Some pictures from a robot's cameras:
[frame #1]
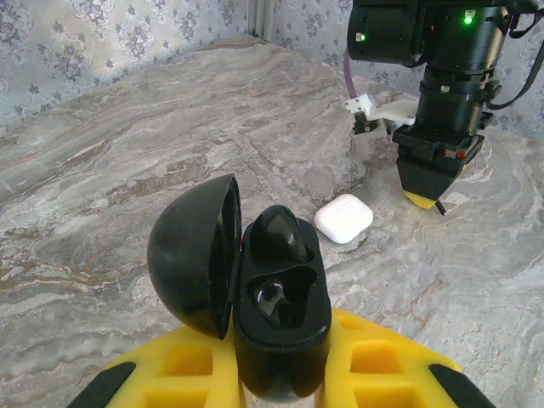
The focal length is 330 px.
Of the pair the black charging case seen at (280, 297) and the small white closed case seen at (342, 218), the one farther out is the small white closed case.
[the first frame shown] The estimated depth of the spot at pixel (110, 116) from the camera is 44cm.
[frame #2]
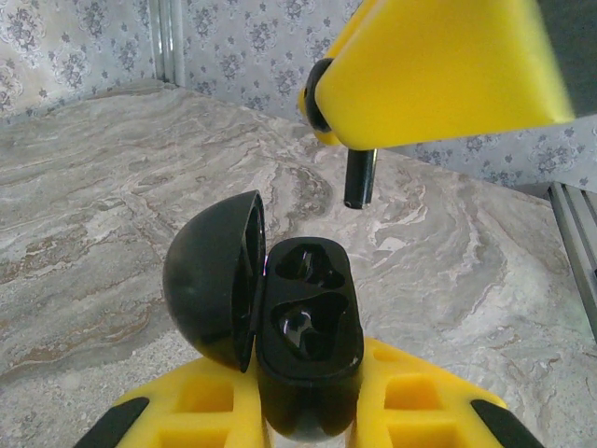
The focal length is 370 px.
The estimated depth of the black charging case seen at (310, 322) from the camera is 8cm.
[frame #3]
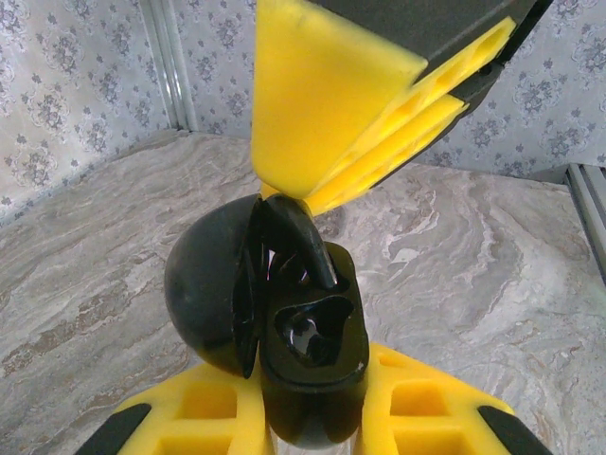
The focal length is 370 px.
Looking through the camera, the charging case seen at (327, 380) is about 6cm away.
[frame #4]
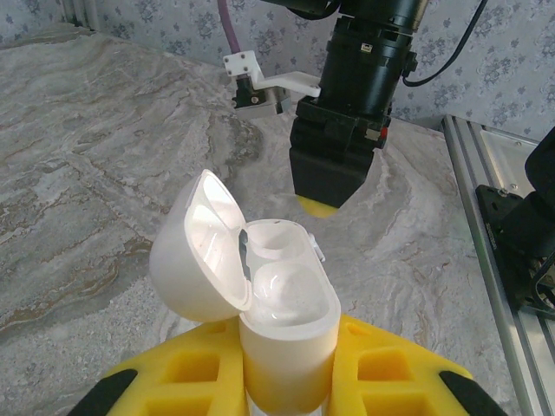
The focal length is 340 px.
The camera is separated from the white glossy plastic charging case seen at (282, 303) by 7cm.
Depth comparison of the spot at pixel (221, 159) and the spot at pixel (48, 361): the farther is the spot at pixel (221, 159).
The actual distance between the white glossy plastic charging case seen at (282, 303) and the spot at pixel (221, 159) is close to 37cm.
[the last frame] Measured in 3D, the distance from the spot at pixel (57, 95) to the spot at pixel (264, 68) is 36cm.
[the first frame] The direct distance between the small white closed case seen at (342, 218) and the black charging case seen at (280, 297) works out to 27cm.
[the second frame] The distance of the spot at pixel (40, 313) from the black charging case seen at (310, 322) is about 28cm.
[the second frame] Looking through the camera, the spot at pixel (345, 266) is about 9cm away.
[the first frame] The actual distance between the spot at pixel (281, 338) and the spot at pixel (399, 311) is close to 26cm.
